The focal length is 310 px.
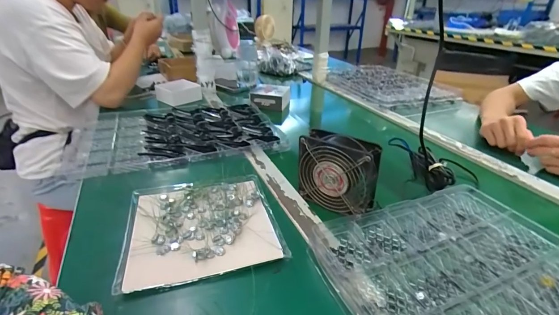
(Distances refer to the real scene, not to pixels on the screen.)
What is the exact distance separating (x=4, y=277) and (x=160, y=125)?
20.76 inches

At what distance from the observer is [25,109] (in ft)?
2.90

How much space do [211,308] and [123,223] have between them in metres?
0.21

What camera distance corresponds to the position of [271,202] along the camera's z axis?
48.9 cm

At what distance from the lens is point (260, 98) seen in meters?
0.93

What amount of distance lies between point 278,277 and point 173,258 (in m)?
0.14

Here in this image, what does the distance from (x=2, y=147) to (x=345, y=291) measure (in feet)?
4.07

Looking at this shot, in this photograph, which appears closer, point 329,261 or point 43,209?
point 329,261

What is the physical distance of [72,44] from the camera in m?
0.82

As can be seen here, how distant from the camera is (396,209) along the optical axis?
452 mm

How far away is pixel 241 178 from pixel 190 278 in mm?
219

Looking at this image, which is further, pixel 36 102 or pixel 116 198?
pixel 36 102

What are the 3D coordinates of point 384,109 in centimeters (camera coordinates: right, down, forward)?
(33.0, -15.1, 96.0)

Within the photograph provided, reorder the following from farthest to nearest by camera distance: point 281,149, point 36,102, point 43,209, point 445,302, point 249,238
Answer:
point 43,209 → point 36,102 → point 281,149 → point 249,238 → point 445,302

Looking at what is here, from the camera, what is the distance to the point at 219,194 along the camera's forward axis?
19.91 inches

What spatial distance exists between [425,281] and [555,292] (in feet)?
0.49

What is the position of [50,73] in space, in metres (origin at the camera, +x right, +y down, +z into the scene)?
(-0.614, -0.225, 0.819)

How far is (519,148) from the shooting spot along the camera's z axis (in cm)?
66.9

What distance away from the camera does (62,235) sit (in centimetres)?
102.9

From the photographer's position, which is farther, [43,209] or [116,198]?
[43,209]

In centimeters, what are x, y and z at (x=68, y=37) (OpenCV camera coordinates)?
(-56.8, -32.4, 82.3)

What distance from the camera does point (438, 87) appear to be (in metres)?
1.07

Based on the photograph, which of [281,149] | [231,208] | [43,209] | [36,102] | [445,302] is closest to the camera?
[445,302]
